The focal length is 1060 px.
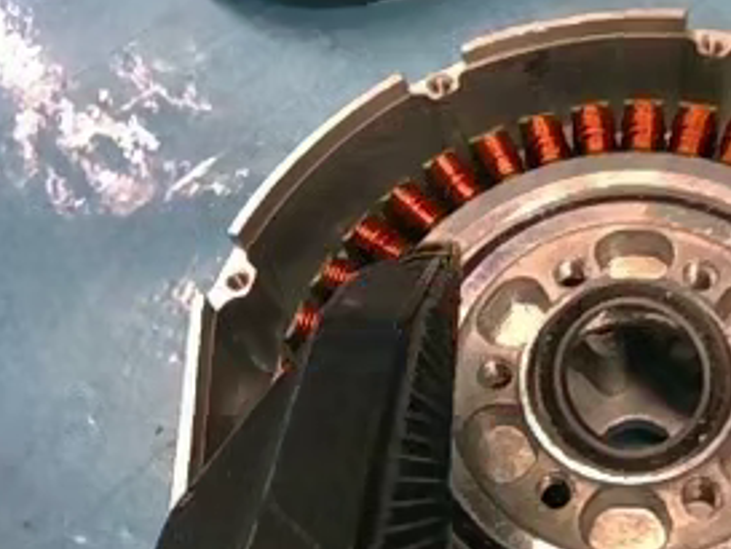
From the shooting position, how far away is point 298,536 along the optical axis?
67 millimetres

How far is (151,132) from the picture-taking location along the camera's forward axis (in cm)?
18.7

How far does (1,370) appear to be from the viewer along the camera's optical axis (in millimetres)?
170

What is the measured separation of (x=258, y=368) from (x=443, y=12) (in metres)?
0.084

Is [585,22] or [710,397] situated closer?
[710,397]

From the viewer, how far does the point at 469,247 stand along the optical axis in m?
0.123

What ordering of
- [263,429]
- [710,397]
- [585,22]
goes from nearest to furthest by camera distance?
[263,429] → [710,397] → [585,22]

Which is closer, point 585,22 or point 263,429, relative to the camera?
point 263,429

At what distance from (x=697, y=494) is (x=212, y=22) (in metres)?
0.130

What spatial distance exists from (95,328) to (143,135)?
0.119 ft

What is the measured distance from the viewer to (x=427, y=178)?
0.135 metres

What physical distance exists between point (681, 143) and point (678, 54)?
0.038 ft

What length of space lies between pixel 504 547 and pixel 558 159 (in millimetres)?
48

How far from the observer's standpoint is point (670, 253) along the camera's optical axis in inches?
4.59

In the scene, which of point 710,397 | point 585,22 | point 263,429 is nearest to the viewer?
point 263,429

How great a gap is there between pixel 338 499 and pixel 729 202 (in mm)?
69

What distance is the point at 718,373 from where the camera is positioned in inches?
4.11

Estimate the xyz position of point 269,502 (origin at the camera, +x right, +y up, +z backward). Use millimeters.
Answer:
(-6, -14, -70)

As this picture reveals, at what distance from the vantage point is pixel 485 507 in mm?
108

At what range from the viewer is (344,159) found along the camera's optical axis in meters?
0.132

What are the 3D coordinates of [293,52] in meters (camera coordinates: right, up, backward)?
(-0.013, 0.039, -0.188)

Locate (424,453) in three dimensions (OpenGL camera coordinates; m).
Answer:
(0.005, -0.014, -0.085)

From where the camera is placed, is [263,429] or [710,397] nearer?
[263,429]
